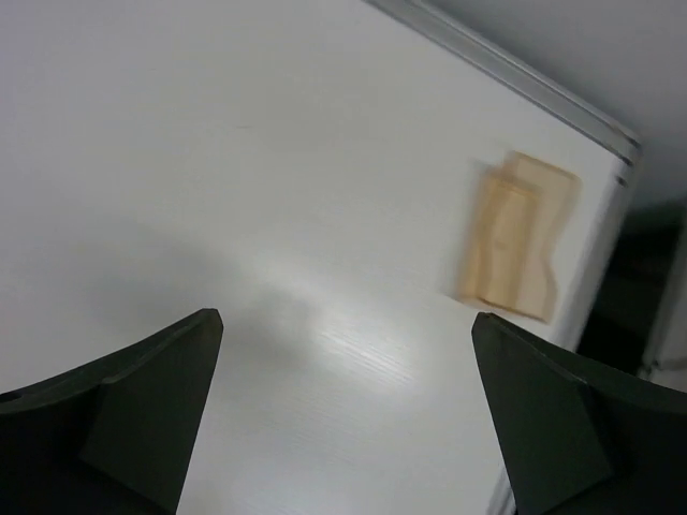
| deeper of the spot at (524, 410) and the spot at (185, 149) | the spot at (185, 149) |
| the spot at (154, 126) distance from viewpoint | 0.422 m |
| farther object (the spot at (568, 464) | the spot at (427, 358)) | the spot at (427, 358) |
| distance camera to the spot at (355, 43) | 0.473 m |
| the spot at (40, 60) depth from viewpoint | 0.407 m |
